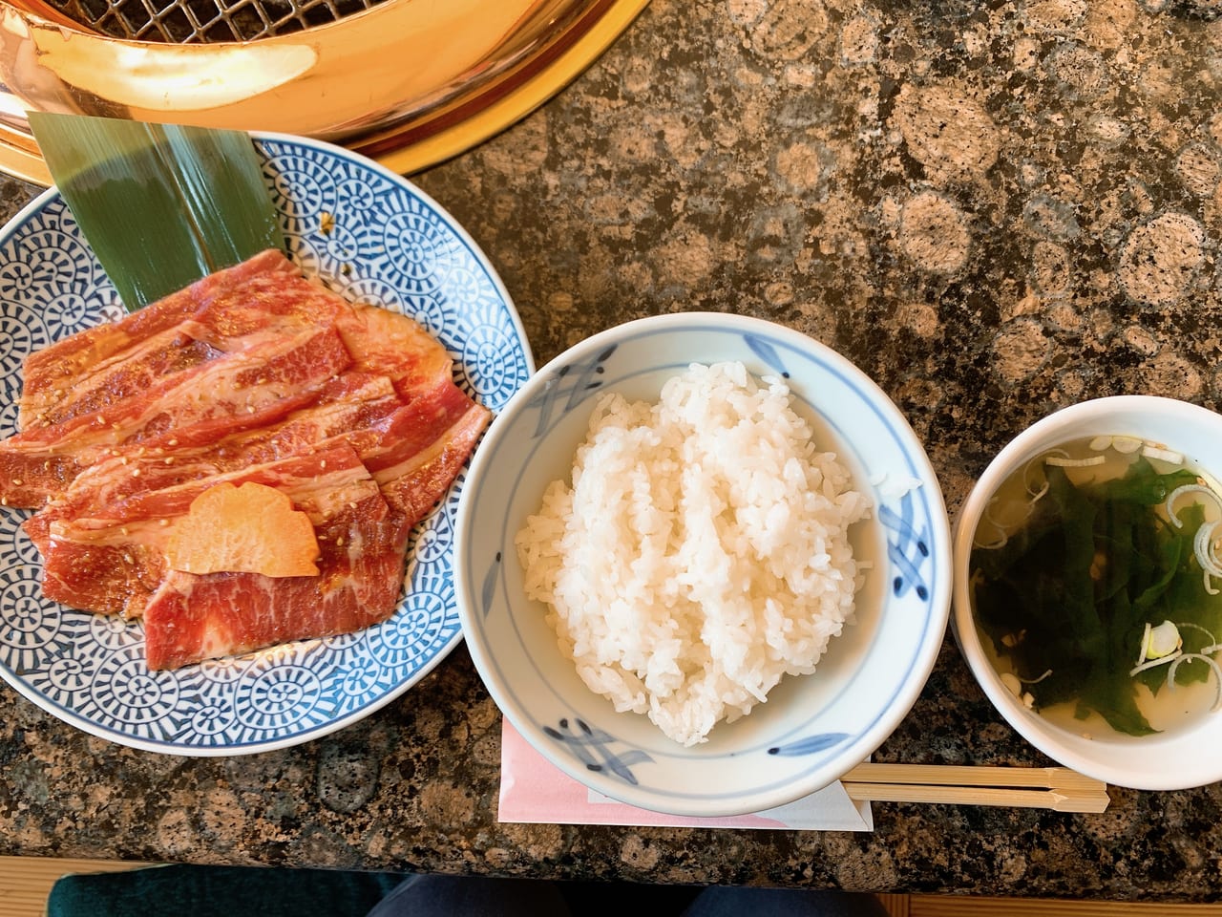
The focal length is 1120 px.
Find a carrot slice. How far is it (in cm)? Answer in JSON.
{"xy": [243, 533], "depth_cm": 39.7}
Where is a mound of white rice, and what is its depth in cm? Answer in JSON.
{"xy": [695, 550], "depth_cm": 33.9}
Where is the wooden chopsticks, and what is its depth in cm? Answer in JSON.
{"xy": [978, 785], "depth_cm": 38.5}
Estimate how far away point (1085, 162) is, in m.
0.412
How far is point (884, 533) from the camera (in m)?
0.343
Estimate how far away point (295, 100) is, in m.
0.407
